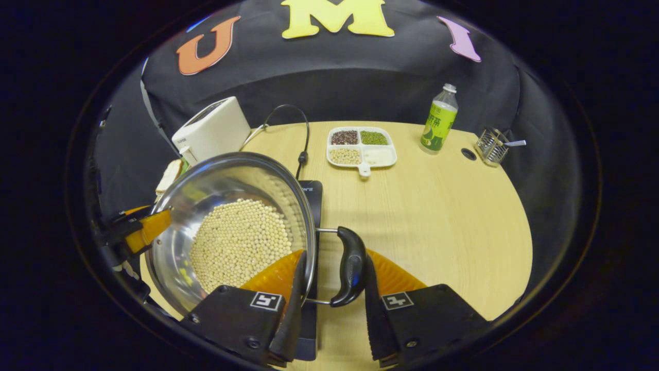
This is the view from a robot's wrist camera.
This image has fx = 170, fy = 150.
- depth to pixel (344, 265) (meters): 0.124
- depth to the green bottle at pixel (438, 121) (meters): 0.286
- depth to the divided dish at pixel (362, 146) (meters): 0.366
- depth to the wooden table at pixel (443, 216) (meters): 0.264
- depth to pixel (470, 228) (meters): 0.237
- depth to pixel (282, 279) (meters): 0.093
- depth of pixel (271, 304) (meters): 0.059
